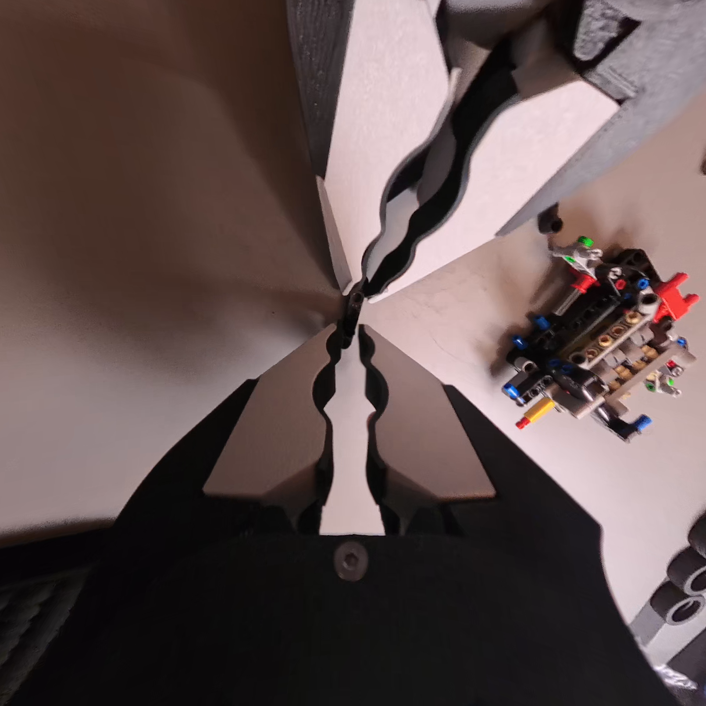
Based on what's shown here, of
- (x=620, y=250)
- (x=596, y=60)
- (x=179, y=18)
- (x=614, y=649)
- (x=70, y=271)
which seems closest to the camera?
(x=614, y=649)

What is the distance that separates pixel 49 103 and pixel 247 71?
0.257ft

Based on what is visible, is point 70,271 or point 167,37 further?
point 70,271

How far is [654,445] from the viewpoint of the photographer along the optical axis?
8.78 inches

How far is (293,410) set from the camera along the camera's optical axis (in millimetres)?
84

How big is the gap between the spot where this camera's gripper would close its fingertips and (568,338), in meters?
0.12

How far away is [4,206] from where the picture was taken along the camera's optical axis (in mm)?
125

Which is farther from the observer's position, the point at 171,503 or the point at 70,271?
the point at 70,271

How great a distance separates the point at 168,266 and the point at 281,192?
64 millimetres

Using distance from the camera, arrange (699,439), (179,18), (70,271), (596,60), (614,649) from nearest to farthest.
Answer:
(614,649) → (596,60) → (179,18) → (70,271) → (699,439)

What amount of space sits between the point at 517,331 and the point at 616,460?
145 mm

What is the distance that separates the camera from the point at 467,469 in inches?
2.70

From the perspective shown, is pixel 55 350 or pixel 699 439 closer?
pixel 55 350

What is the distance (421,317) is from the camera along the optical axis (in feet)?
0.55

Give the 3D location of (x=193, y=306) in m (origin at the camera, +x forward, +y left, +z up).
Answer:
(0.148, 0.080, 0.023)

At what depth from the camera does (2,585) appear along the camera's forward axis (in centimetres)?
16.5

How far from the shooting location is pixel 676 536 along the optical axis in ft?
0.86

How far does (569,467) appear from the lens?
0.22 metres

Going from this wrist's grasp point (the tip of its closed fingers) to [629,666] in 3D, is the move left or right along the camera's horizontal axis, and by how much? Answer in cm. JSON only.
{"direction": "right", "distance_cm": 3.9}

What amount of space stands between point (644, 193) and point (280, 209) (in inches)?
7.57

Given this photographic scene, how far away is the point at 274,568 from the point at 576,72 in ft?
0.39

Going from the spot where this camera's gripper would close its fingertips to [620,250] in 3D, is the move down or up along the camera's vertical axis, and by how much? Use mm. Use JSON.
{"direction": "up", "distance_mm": 44}

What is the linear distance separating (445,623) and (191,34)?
0.636 feet

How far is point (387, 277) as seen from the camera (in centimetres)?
12.5

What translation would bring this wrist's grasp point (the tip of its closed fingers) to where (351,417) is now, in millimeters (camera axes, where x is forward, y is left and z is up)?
(28, 1, -54)

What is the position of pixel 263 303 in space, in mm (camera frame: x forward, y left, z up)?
(152, 46, 25)

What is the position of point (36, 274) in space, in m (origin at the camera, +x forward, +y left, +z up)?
(0.134, 0.144, 0.036)
